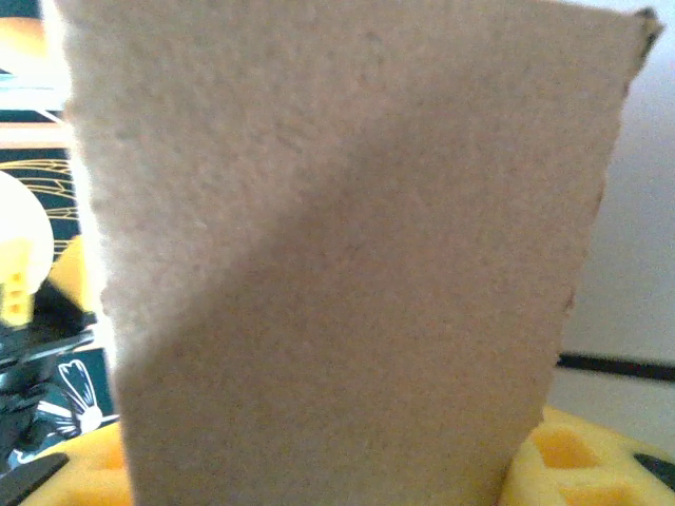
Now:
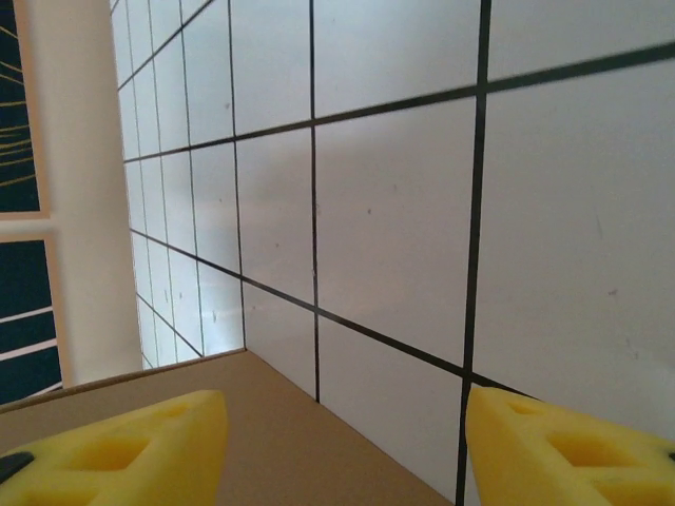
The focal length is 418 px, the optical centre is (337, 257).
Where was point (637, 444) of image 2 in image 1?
on the gripper
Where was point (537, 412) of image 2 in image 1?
on the gripper
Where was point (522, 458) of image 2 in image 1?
on the gripper
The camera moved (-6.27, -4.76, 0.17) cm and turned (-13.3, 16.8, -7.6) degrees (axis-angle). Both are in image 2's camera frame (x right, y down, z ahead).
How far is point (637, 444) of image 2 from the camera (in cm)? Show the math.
Match in image 1: it moves with the camera, so can't triangulate
Estimated depth ≈ 6.5 cm
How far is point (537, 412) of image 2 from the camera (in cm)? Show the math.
Match in image 1: it moves with the camera, so can't triangulate
Estimated depth ≈ 7.6 cm
